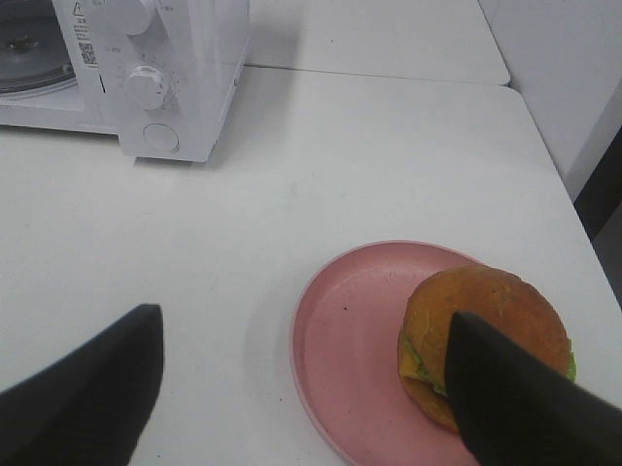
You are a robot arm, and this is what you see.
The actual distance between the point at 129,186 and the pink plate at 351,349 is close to 29.4 cm.
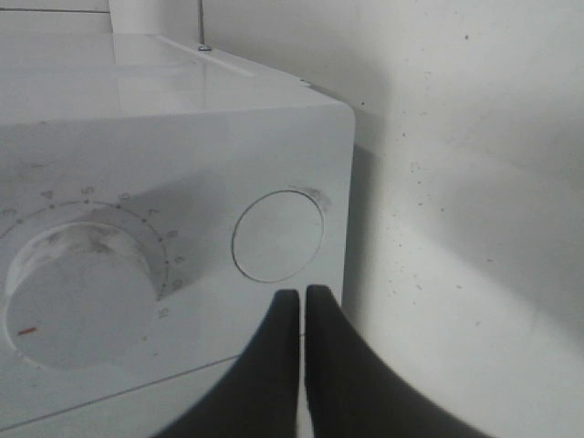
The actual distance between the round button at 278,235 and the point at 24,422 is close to 9.8 cm.
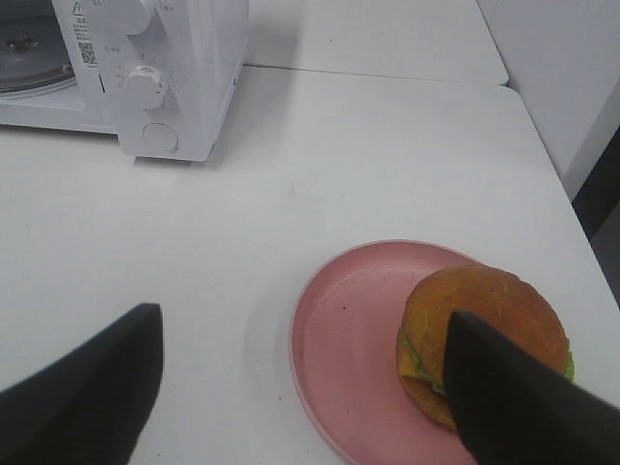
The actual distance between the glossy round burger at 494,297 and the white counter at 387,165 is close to 28.7 cm.
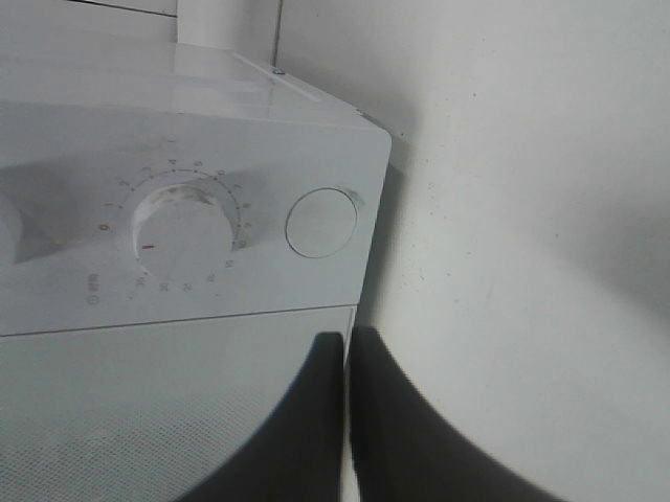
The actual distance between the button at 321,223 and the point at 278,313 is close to 5.0 cm.
